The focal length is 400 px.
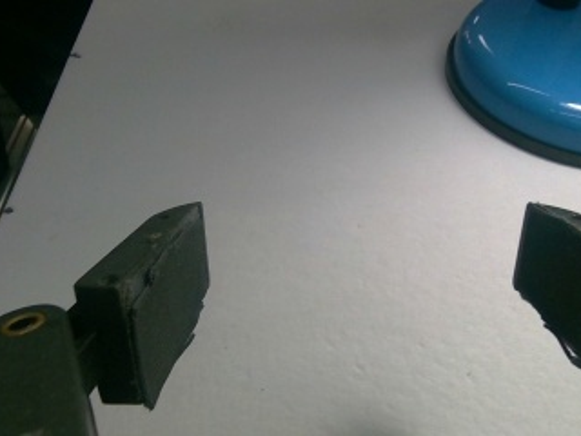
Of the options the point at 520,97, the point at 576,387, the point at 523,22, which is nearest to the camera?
the point at 576,387

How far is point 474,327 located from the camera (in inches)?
5.29

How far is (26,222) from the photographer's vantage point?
0.18m

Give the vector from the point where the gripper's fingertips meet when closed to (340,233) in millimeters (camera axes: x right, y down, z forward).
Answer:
(2, 4, 53)

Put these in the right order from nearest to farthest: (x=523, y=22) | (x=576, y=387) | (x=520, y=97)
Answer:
1. (x=576, y=387)
2. (x=520, y=97)
3. (x=523, y=22)

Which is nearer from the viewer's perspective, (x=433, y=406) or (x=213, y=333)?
(x=433, y=406)

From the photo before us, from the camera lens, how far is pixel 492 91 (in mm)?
185

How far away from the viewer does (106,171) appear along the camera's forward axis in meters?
0.20

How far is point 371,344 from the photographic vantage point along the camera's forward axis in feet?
0.44

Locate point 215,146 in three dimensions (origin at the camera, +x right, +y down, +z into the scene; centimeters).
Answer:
(-3.7, -3.6, 20.1)

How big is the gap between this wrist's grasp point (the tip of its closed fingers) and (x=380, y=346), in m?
0.05

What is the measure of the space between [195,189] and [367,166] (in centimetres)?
8.1

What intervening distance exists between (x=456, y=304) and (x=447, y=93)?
0.413 ft

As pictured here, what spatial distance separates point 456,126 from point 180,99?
15.1 cm

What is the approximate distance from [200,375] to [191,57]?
0.20 m

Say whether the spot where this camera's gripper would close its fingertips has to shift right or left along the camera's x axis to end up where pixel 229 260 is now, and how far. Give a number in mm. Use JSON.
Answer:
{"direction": "left", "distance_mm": 43}

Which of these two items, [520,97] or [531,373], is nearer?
[531,373]

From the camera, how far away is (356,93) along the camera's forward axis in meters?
0.22

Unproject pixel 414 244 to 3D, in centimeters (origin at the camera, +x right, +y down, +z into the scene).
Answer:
(5.1, 1.1, 15.7)

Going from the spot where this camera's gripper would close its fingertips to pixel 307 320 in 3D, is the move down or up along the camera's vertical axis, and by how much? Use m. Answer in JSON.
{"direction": "down", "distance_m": 0.035}

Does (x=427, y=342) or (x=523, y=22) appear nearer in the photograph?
(x=427, y=342)

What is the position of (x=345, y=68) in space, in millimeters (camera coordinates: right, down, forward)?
(33, -89, 232)

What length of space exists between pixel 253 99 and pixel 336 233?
0.330ft

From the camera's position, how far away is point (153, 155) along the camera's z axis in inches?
7.88

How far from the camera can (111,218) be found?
7.02 inches

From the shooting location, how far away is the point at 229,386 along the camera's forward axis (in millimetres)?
131

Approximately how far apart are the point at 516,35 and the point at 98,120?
0.747 feet
